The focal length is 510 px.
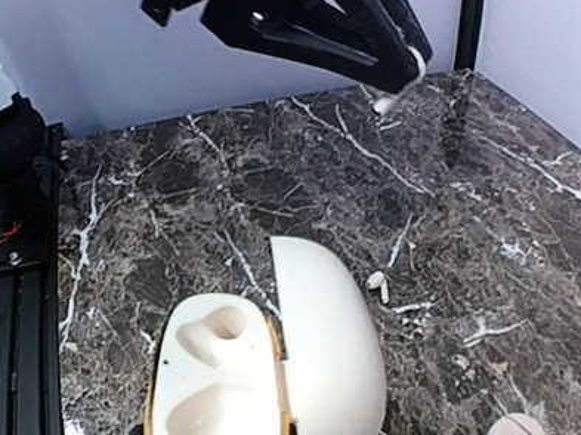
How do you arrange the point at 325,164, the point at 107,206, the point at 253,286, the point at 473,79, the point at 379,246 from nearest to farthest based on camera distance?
the point at 253,286, the point at 379,246, the point at 107,206, the point at 325,164, the point at 473,79

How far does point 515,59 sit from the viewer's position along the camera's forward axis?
2.581 ft

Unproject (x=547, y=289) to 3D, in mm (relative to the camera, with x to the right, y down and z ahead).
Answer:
(262, 74, 468)

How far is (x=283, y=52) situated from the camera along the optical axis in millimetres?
196

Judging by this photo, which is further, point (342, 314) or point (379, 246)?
point (379, 246)

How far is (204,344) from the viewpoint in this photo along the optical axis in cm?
9.1

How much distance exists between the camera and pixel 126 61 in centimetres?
67.4

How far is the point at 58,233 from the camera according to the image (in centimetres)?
52.2

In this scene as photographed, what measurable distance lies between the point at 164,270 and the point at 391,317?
0.221 m

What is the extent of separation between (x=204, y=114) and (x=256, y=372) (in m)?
0.670

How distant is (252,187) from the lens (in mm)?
591

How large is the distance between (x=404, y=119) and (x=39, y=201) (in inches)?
19.83

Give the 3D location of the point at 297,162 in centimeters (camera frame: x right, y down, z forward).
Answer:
(0.9, -6.9, 62.8)

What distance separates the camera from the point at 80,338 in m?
0.417

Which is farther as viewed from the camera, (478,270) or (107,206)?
(107,206)

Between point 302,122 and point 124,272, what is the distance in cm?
34.3

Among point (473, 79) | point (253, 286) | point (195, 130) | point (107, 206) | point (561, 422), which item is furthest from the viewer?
point (473, 79)

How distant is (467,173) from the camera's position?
2.008 ft

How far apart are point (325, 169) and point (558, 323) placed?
32.3 cm

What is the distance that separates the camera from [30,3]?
1.869ft

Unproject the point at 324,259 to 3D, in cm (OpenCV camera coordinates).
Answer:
(0.6, 0.8, 9.4)

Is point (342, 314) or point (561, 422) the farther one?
point (561, 422)

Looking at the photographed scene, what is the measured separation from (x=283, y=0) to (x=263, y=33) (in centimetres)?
1.6
